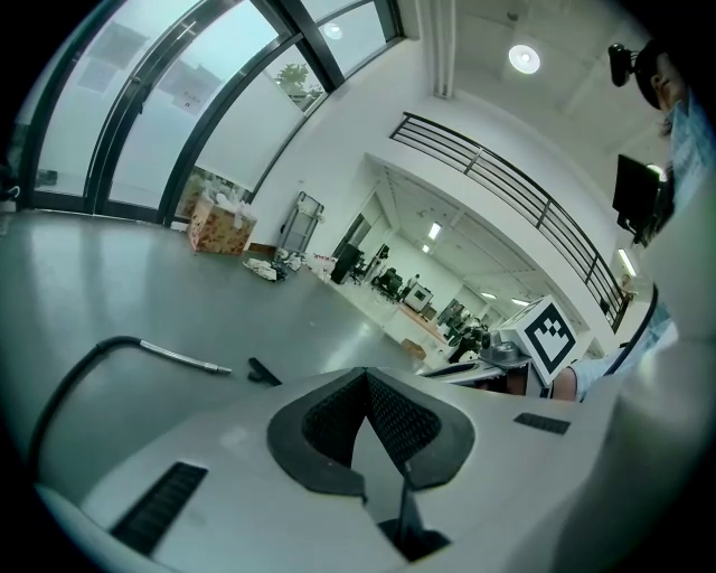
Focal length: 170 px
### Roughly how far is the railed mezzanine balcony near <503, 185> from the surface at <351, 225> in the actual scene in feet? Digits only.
11

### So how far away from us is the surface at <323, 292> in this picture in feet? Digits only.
8

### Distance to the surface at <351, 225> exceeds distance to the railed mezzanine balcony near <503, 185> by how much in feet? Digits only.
7

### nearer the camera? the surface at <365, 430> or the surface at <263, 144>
surface at <365, 430>

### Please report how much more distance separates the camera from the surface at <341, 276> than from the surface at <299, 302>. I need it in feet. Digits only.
8

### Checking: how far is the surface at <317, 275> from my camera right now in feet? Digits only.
10

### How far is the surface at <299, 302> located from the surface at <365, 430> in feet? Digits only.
5

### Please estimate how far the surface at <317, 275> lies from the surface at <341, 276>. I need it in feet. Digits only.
4

